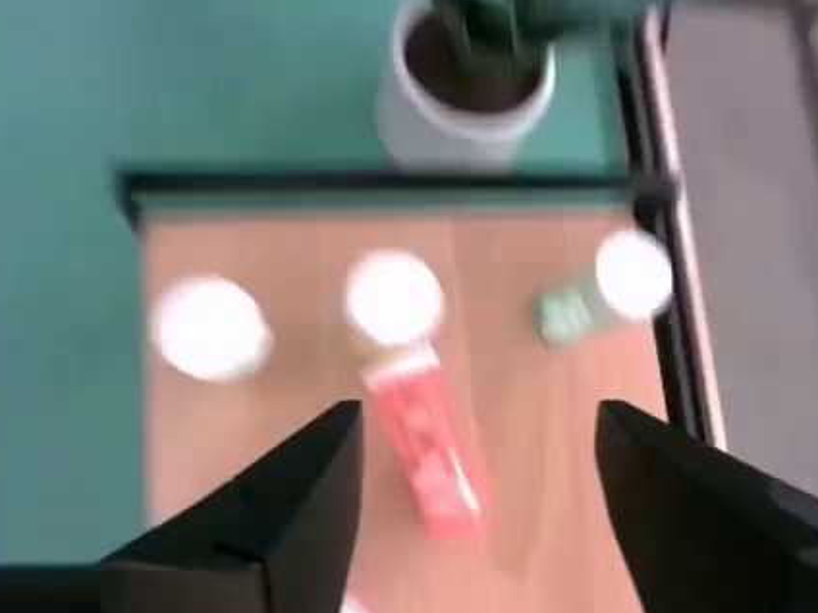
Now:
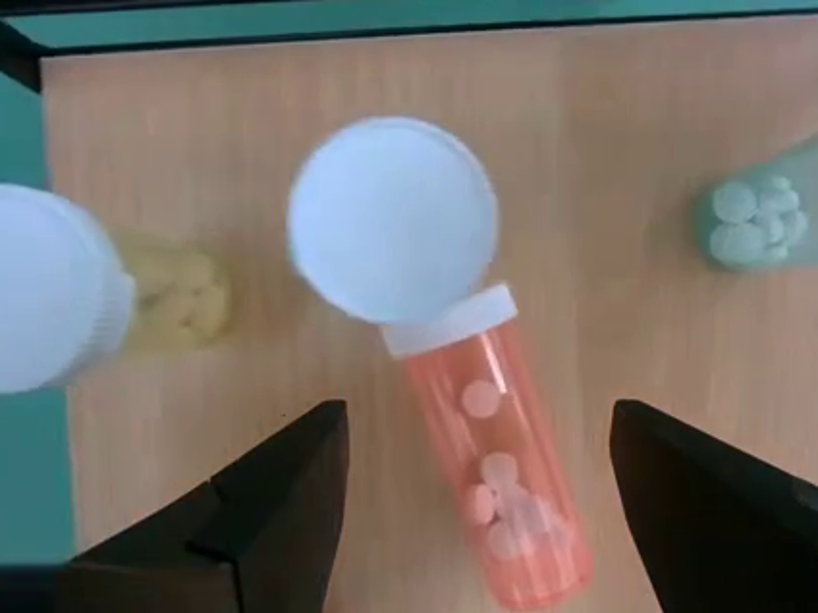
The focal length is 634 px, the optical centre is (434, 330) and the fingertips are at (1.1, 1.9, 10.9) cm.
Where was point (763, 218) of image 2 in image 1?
[567, 315]
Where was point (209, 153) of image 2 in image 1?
[254, 274]
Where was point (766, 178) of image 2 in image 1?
[568, 293]
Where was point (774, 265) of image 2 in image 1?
[575, 341]
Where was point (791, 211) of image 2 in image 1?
[580, 309]
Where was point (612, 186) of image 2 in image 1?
[487, 297]
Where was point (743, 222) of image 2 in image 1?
[558, 317]
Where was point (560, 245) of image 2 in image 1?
[460, 328]
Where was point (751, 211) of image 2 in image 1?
[562, 311]
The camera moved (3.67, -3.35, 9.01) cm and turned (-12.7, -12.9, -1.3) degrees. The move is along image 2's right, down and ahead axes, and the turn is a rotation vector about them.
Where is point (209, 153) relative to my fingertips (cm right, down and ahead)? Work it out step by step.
Match in image 1: (254, 274)
Lens distortion: small
With the camera's turn undone = (254, 274) rotated by (12.7, 12.9, 1.3) degrees = (400, 129)
Shift in x = 400 - 209 = 191 px
Pixels from centre = 400 - 434 = -34 px
Depth = (focal length * move right - pixels from centre * move ahead) / shift = (634 * 3.67 - (-34) * 9.01) / 191 = (2326.78 - (-306.34)) / 191 = 2633.12 / 191 = 13.8 cm
Right of the camera = (x - centre x) * depth / focal length = (209 - 434) * 13.8 / 634 = -4.9 cm
Down from the camera = (y - centre y) * depth / focal length = (153 - 330) * 13.8 / 634 = -3.9 cm
From the fingertips = (right, down, depth) - fingertips = (-4.9, -3.9, 13.8) - (1.1, 1.9, 10.9) = (-6.0, -5.8, 2.9) cm
Between the fingers? no
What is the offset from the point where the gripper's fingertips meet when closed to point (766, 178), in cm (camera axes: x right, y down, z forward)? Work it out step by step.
Match in image 1: (568, 293)
Lens distortion: small
With the camera's turn undone = (568, 293) rotated by (12.7, 12.9, 1.3) degrees = (740, 143)
Shift in y = 143 - 178 = -35 px
Pixels from centre = 143 - 330 = -187 px
Depth = (focal length * move down - pixels from centre * move ahead) / shift = (634 * (-3.35) - (-187) * 9.01) / (-35) = (-2123.9 - (-1684.87)) / (-35) = -439.03 / (-35) = 12.5 cm
Right of the camera = (x - centre x) * depth / focal length = (766 - 434) * 12.5 / 634 = 6.5 cm
Down from the camera = (y - centre y) * depth / focal length = (178 - 330) * 12.5 / 634 = -3.0 cm
From the fingertips = (right, down, depth) - fingertips = (6.5, -3.0, 12.5) - (1.1, 1.9, 10.9) = (5.4, -4.9, 1.6) cm
Between the fingers? no
